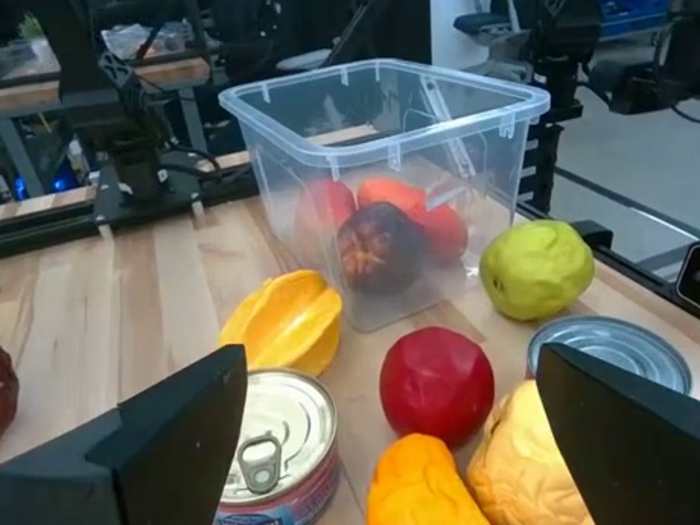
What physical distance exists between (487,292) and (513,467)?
0.602ft

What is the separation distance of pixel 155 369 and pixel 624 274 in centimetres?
38.0

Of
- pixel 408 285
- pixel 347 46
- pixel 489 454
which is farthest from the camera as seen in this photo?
pixel 347 46

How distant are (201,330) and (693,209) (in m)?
2.44

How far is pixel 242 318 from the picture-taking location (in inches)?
13.14

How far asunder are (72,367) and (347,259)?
230 millimetres

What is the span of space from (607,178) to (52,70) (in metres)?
2.52

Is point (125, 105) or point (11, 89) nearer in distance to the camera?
point (125, 105)

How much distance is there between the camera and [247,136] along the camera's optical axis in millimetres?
452

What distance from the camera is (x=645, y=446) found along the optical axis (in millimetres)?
72

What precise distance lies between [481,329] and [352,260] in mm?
110

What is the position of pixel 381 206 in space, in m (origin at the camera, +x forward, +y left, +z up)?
(0.324, -0.021, 0.037)

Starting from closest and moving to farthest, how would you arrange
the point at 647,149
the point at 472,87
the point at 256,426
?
the point at 256,426 < the point at 472,87 < the point at 647,149

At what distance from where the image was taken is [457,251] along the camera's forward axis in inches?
14.93

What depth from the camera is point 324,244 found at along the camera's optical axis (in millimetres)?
364

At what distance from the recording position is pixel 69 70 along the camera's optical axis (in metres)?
0.49

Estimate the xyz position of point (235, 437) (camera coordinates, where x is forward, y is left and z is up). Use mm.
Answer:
(97, 23, -35)

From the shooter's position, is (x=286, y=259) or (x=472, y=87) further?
(x=286, y=259)

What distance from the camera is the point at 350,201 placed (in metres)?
0.32

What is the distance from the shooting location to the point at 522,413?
0.22 metres

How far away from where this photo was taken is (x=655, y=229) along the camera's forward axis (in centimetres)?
206.4

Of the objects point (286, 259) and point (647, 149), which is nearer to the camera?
point (286, 259)

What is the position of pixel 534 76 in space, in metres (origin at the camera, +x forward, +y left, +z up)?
(0.754, -0.284, 0.285)
